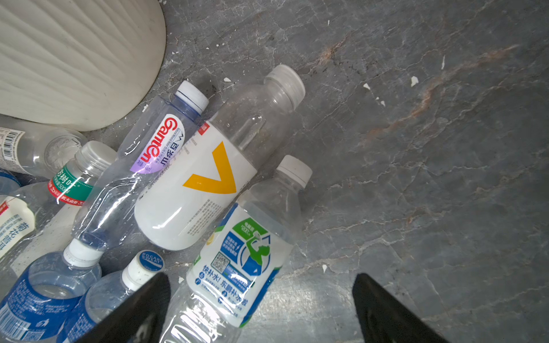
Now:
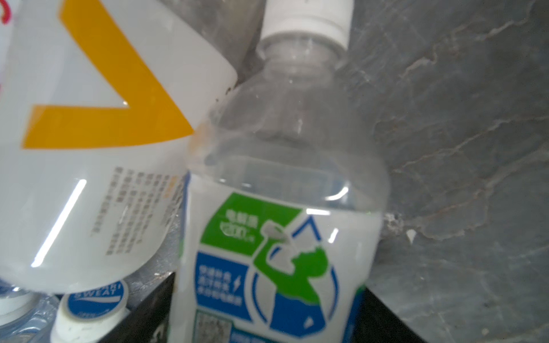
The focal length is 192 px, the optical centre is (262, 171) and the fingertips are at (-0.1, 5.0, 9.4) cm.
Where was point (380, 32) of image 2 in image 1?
[321, 168]
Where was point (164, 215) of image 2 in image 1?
[210, 224]
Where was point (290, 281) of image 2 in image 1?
[255, 253]
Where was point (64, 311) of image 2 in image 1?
[138, 262]
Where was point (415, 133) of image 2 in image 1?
[331, 216]
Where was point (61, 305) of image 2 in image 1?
[136, 259]
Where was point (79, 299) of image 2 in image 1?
[144, 259]
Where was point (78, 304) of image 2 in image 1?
[144, 261]
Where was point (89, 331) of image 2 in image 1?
[147, 276]
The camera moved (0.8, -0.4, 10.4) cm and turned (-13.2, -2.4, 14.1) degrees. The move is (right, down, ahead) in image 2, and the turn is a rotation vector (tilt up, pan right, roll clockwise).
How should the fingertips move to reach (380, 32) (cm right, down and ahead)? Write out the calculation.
Match in image 1: (321, 168)
Lens distortion: small, but non-square pixels can throw off triangulation
Estimated depth ≈ 9.1 cm
Right of the camera ≈ 5.6 cm
Down from the camera ≈ -6.2 cm
Offset = (right, down, depth) − fingertips = (5.6, -6.2, 9.1) − (-0.1, 5.0, 9.4) = (5.7, -11.2, -0.3) cm
Between the fingers? no
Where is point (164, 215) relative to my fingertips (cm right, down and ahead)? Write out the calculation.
Match in image 1: (210, 224)
Lens distortion: small
With the camera's turn undone = (210, 224) rotated by (13.2, 2.4, -14.1) degrees = (229, 188)
Shift in x = 229 − 164 = 65 px
Pixels from centre = 229 − 262 = -33 px
Depth = (focal length × move right − pixels from centre × move ahead) / shift = (192 × 0.8 − (-33) × 10.4) / 65 = (153.6 − (-343.2)) / 65 = 496.8 / 65 = 7.6 cm
Right of the camera ≈ -3.9 cm
Down from the camera ≈ 1.6 cm
Offset = (right, down, depth) − fingertips = (-3.9, 1.6, 7.6) − (-0.1, 5.0, 9.4) = (-3.8, -3.4, -1.8) cm
Between the fingers? no
